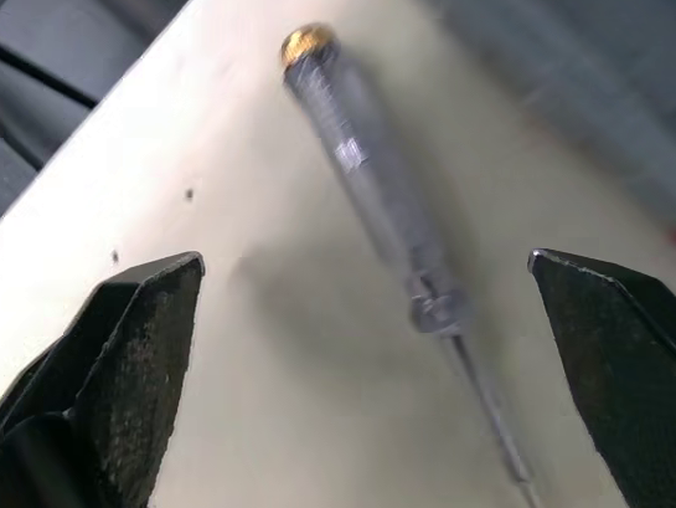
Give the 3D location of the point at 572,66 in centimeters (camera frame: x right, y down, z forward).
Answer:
(4.2, -3.4, 8.8)

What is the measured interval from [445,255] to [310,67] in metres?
0.049

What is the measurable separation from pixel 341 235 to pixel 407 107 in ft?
0.102

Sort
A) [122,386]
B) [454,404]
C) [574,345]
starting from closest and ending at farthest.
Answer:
[122,386] < [574,345] < [454,404]

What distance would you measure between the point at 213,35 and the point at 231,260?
0.052m

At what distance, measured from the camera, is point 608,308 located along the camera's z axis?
0.248 feet

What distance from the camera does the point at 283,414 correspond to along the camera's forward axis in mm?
108

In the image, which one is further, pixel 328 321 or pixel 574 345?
pixel 328 321

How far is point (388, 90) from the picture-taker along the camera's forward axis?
0.105m

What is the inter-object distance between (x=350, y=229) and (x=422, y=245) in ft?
0.053

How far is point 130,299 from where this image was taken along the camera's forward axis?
0.068 m

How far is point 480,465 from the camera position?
0.104 metres

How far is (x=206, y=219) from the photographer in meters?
0.110

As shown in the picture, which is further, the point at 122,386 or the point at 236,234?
the point at 236,234

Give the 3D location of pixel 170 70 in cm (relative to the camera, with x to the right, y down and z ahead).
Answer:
(-3.9, -4.3, 11.0)

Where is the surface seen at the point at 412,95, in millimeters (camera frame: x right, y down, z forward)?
(16, -34, 104)

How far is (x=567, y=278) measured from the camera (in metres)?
0.086

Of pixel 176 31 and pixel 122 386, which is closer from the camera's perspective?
pixel 122 386

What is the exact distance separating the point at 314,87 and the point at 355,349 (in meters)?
0.057

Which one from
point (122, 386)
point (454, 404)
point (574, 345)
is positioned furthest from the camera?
point (454, 404)

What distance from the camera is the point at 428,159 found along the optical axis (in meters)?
0.105

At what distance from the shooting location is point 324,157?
0.350 ft

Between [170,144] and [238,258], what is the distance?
0.102 feet
